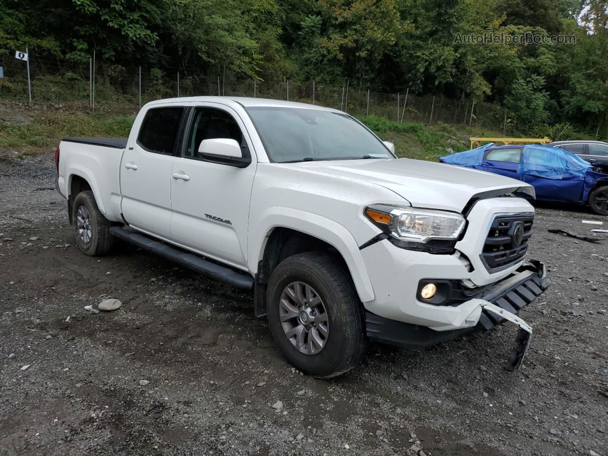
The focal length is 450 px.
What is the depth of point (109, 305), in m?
4.26
